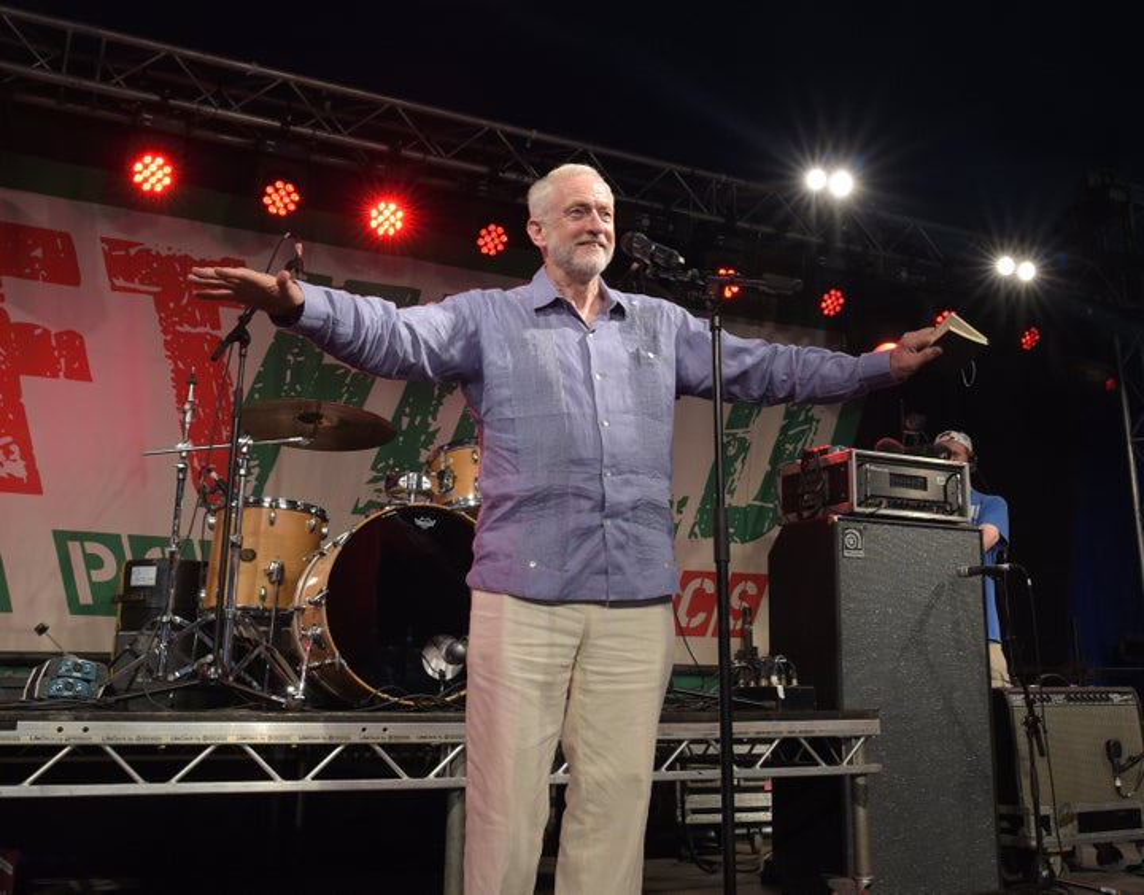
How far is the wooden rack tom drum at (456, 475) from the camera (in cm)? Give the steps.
Edge pixels: (471, 442), (471, 516)
Real size parallel to the image plane ≈ 36.0 cm
Apparent size = 516 − 442 = 74 px
Focal length ≈ 1020 px
Depth = focal length × real size ÷ apparent size = 1020 × 36.0 ÷ 74 = 496.2 cm
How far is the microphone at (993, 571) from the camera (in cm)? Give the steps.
Edge pixels: (955, 572), (1020, 568)
Real size parallel to the image plane ≈ 26.9 cm
Apparent size = √((1020 − 955)² + (572 − 568)²) = 65 px
Depth = focal length × real size ÷ apparent size = 1020 × 26.9 ÷ 65 = 422.1 cm
